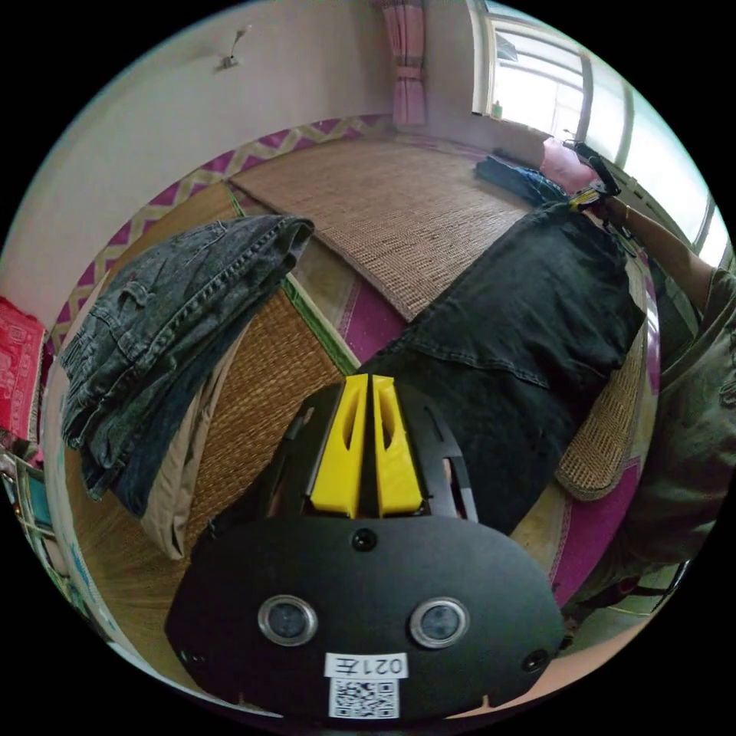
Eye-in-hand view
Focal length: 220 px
black jeans visible? Write 1 for yes and 0 for no. 1
the woven mat located at column 414, row 207 or the surface at column 317, row 254 nearer to camera the surface at column 317, row 254
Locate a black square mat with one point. I can't answer that: there isn't a black square mat in the photo.
